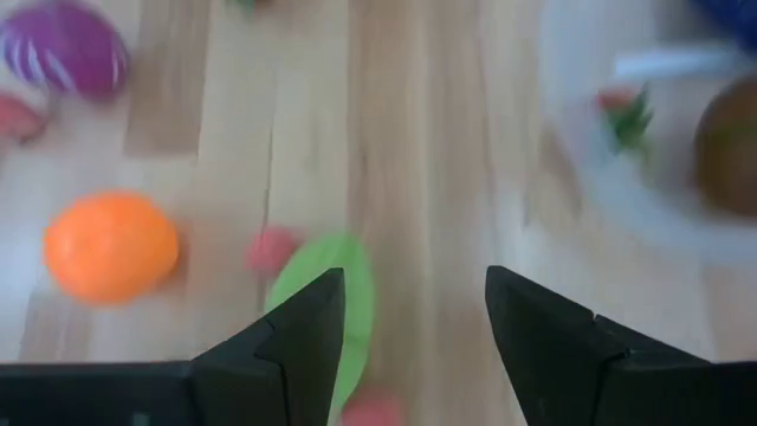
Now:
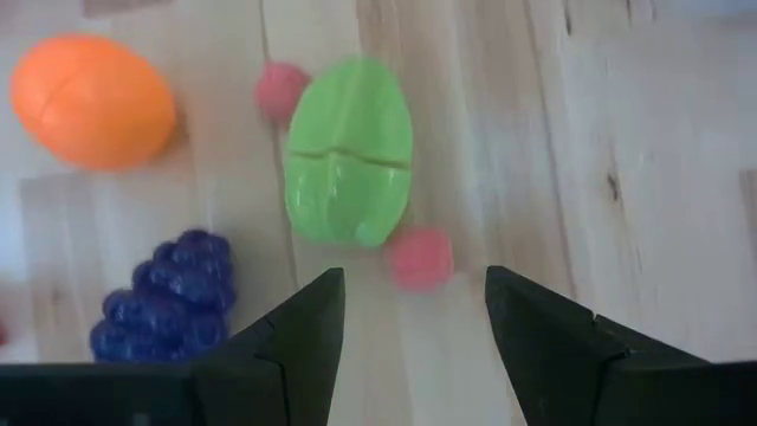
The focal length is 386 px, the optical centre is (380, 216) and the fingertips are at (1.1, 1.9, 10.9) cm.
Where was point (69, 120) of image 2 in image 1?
[85, 267]
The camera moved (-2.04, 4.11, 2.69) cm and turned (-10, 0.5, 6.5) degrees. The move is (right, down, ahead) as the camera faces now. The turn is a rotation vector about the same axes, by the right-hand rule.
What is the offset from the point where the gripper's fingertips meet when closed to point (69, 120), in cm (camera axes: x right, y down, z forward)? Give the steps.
In image 1: (85, 267)
Lens distortion: small
Corrected for the turn = (85, 267) rotated by (10, -0.5, -6.5) degrees = (88, 233)
Disparity in y = 233 - 120 = 113 px
Pixels from centre = 233 - 216 = 17 px
Depth = (focal length × move down - pixels from centre × move ahead) / disparity = (386 × 4.11 - 17 × 2.69) / 113 = (1586.46 - 45.73) / 113 = 1540.73 / 113 = 13.6 cm
Right of the camera = (x - centre x) × depth / focal length = (69 - 380) × 13.6 / 386 = -11.0 cm
Down from the camera = (y - centre y) × depth / focal length = (120 - 216) × 13.6 / 386 = -3.4 cm
From the fingertips = (right, down, depth) - fingertips = (-11.0, -3.4, 13.6) - (1.1, 1.9, 10.9) = (-12.1, -5.3, 2.7) cm
Would the fingertips close on that exact spot? no
